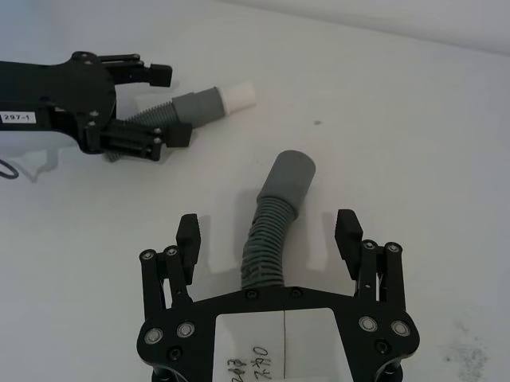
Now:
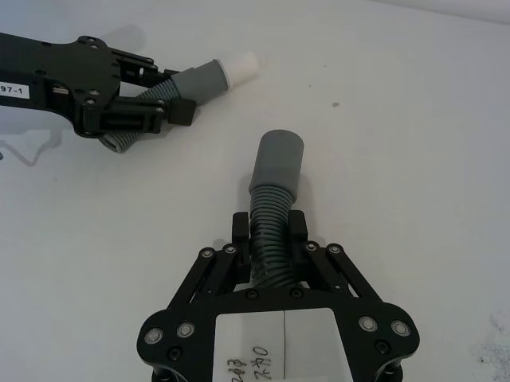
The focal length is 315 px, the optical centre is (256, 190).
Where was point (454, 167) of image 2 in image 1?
[426, 185]
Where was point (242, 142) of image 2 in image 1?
[234, 162]
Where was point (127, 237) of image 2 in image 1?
[127, 250]
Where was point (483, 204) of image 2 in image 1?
[450, 219]
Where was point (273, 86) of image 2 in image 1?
[263, 110]
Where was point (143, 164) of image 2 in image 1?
[142, 181]
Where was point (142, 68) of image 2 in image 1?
moved
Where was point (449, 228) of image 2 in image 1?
[420, 241]
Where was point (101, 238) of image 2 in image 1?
[102, 250]
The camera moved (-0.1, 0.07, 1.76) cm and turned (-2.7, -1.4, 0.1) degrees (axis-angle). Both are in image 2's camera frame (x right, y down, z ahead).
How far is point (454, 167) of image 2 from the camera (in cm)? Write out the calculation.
Same point in image 1: (426, 185)
Lens distortion: small
Corrected for the turn = (426, 185) rotated by (2.7, 1.4, -0.1) degrees = (436, 170)
Shift in x = 436 - 454 = -18 px
Pixels from centre = 436 - 256 = 180 px
Depth = (focal length * move right - pixels from centre * move ahead) / shift = (315 * (-0.1) - 180 * 1.76) / (-18) = (-31.5 - 316.8) / (-18) = -348.3 / (-18) = 19.4 cm
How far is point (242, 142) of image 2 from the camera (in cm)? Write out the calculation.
Same point in image 1: (234, 162)
Lens distortion: small
Corrected for the turn = (234, 162) rotated by (2.7, 1.4, -0.1) degrees = (242, 147)
Shift in y = 147 - 142 = 5 px, too small to triangulate
Estimated depth ≈ 21.3 cm
